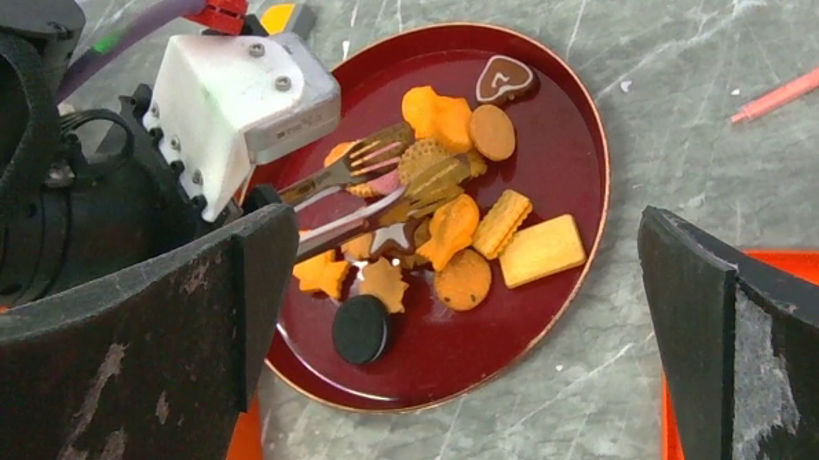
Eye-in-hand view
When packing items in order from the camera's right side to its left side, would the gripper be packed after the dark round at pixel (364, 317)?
No
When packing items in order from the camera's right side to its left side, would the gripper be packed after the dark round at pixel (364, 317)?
No
